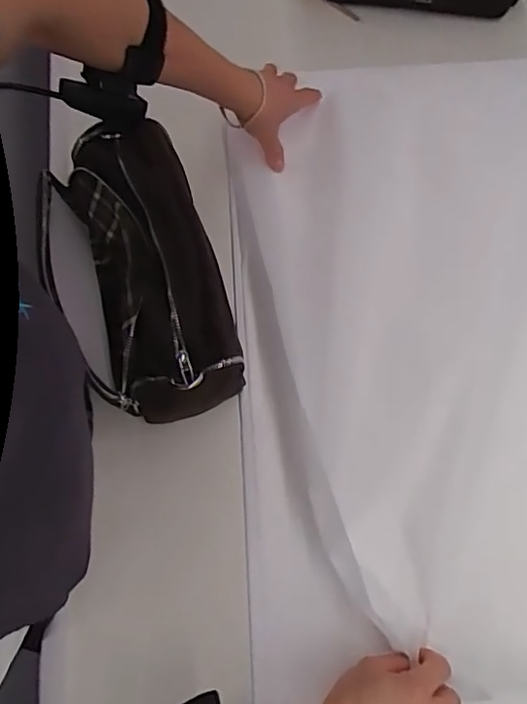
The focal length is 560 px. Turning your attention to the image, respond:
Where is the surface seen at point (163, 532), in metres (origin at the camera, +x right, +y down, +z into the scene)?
(-0.101, 0.182, 0.563)

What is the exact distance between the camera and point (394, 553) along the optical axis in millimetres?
536

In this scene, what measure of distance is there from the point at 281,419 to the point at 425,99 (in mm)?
414

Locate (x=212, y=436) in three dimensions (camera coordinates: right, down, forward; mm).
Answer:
(-52, 87, 570)

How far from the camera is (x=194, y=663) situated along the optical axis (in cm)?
52.2

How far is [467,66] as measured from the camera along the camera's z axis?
26.26 inches

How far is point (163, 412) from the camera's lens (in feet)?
1.733

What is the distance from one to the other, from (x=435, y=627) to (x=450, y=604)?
0.088ft

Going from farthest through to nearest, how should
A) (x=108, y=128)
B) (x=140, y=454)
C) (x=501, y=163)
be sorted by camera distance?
(x=501, y=163)
(x=140, y=454)
(x=108, y=128)

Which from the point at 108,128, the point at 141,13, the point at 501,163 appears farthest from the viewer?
the point at 501,163

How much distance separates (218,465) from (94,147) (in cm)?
32.5

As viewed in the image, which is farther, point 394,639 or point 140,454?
point 140,454

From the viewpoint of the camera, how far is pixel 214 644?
1.731 ft

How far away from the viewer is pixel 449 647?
496 millimetres

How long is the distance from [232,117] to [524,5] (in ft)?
1.344

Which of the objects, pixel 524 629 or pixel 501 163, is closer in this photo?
pixel 524 629

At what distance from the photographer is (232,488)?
562 millimetres

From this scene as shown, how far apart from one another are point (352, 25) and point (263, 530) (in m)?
0.597

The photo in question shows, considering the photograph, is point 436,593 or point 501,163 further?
point 501,163

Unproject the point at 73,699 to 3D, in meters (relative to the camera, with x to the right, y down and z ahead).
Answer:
(-0.171, 0.313, 0.502)

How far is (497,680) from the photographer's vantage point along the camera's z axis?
484mm

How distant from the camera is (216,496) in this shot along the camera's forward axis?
0.562 m

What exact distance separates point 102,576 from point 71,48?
0.468 meters
